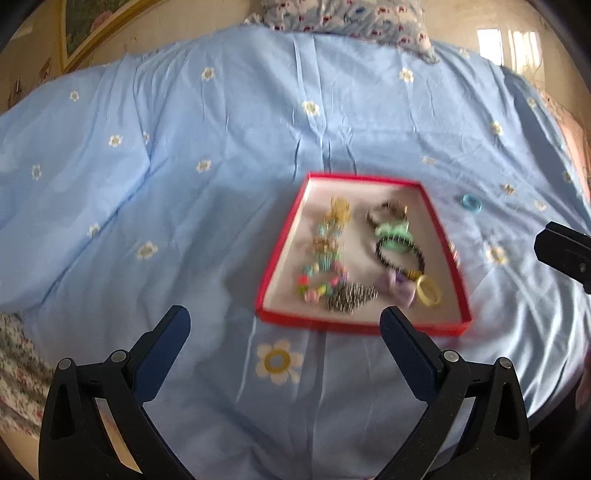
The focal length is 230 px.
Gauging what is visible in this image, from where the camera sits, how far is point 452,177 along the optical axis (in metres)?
0.381

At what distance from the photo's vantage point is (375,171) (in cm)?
42.4

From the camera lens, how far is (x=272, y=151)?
0.550m

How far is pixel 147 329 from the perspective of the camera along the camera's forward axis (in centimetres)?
24.7

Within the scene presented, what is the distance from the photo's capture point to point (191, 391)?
0.182 m

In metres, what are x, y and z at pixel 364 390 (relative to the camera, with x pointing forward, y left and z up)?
(0.152, -0.065, -0.122)

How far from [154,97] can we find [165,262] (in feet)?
2.026

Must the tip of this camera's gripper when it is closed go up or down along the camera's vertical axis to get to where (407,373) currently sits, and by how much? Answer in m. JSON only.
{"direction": "down", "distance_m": 0.020}

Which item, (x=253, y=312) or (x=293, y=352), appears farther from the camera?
(x=253, y=312)

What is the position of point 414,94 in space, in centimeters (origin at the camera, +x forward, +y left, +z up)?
(46.8, -36.7, 42.0)

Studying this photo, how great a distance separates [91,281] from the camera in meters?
0.318

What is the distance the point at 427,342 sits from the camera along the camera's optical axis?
0.236 feet

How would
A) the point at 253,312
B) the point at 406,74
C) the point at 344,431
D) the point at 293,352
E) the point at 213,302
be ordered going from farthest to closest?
1. the point at 406,74
2. the point at 213,302
3. the point at 253,312
4. the point at 293,352
5. the point at 344,431

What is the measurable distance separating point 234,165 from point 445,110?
62.5cm

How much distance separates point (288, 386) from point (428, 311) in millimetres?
156

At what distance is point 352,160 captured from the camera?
1.548 feet

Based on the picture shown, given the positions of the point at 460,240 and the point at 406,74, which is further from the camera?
the point at 406,74

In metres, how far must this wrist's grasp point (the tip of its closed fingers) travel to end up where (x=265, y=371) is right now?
0.104

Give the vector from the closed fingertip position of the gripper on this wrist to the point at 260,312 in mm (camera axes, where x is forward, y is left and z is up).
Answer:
(77, 23, -31)

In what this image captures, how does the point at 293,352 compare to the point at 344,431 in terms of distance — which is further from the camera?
the point at 293,352

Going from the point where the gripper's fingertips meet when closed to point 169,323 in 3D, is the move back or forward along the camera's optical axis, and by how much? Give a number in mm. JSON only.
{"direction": "back", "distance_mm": 47}

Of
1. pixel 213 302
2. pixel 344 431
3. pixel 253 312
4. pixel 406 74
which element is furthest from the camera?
pixel 406 74

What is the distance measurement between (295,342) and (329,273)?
3.47 inches

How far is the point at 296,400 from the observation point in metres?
0.160

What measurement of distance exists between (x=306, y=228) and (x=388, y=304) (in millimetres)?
158

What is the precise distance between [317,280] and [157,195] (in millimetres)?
490

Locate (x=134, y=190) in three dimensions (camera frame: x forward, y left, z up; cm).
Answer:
(56.9, 45.6, 15.8)
